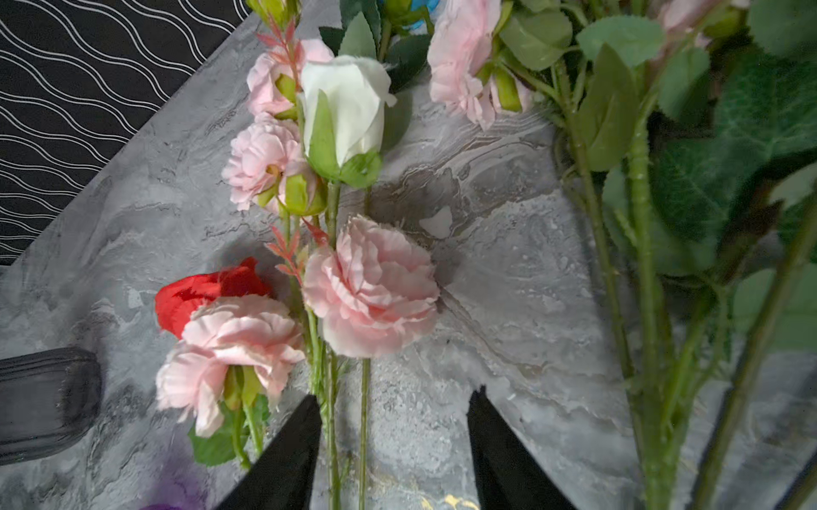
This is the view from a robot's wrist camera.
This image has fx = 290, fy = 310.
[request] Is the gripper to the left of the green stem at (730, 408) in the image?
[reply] yes
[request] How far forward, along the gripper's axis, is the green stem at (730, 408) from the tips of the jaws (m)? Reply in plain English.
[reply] The forward distance from the fingertips along the approach axis to the green stem at (730, 408) is 0.015 meters.
